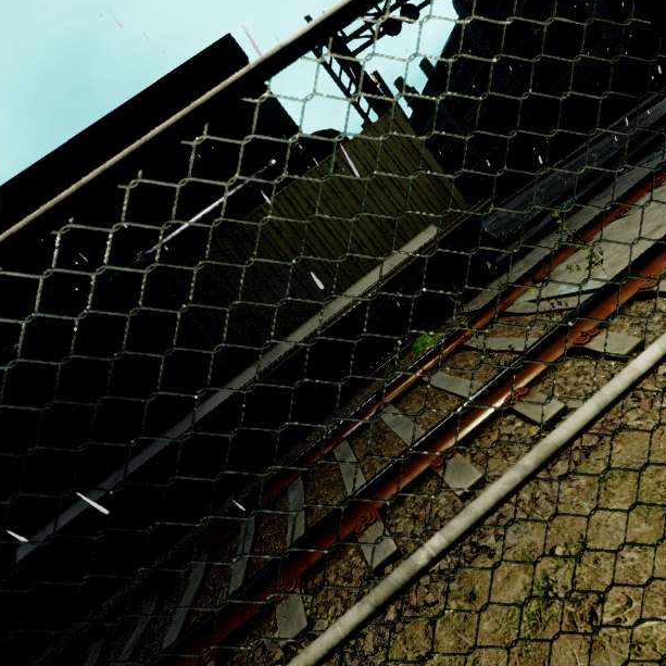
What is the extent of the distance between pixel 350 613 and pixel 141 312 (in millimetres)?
7099

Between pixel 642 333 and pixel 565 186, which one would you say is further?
pixel 565 186

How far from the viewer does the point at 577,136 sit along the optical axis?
28.3 m

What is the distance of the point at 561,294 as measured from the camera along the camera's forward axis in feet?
13.7

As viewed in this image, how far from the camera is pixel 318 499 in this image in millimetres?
3959

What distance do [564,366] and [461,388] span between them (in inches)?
43.6

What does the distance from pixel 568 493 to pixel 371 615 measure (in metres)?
1.82

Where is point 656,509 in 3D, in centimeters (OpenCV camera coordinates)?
(150, 82, 161)

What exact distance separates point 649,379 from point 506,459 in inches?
40.8

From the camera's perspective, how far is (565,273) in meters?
4.71

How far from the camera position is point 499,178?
114ft

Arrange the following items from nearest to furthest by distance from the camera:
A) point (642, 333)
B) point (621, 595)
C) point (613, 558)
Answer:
point (621, 595)
point (613, 558)
point (642, 333)

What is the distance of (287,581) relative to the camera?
264 cm

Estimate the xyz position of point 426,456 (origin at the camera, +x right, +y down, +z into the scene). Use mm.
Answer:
(763, 1009, 2826)

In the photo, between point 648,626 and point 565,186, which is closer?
point 648,626

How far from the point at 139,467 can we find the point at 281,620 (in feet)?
17.0

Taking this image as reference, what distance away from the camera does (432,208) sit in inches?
287

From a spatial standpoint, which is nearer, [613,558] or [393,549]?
[613,558]

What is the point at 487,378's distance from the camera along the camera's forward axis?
12.2 feet

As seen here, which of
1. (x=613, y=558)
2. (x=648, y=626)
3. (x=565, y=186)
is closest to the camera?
(x=648, y=626)

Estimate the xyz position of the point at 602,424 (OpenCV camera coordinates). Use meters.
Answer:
(1.72, 0.58, 2.22)

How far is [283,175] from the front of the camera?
0.76 metres

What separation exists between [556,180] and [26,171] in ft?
78.5
